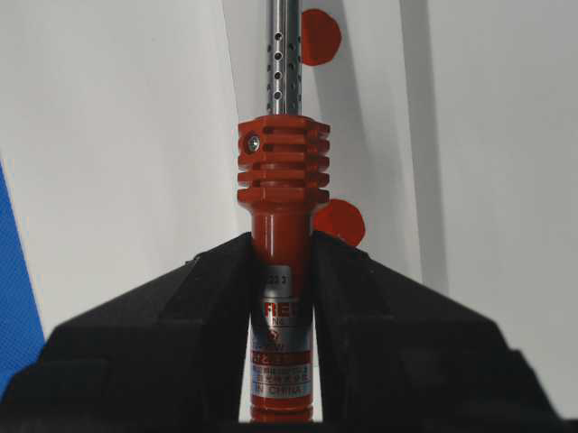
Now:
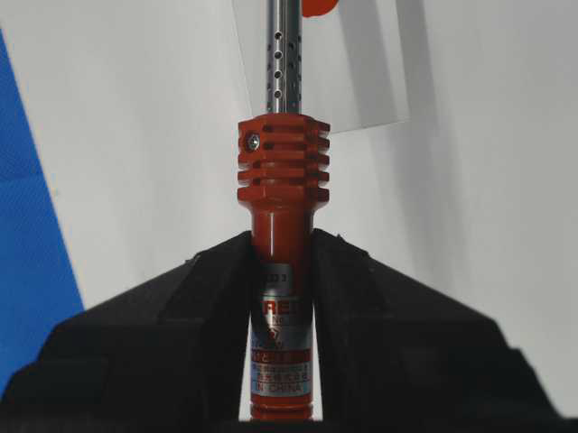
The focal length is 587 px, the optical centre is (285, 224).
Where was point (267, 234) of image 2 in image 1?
moved
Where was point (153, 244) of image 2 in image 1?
out of view
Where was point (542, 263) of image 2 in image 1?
out of view
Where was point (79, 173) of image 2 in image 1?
hidden
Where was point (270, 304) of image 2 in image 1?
moved
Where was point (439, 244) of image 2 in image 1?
out of view
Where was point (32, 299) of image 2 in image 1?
out of view
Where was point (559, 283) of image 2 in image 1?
out of view
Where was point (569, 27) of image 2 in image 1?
out of view
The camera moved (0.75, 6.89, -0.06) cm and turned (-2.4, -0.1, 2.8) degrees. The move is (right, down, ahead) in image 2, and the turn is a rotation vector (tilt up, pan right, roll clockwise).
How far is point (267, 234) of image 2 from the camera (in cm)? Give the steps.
Same point in image 1: it moved, so can't triangulate
Depth by eye ≈ 14.2 cm
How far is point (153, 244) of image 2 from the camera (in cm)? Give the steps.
Same point in image 1: out of view, so can't triangulate
Depth by eye ≈ 23.4 cm
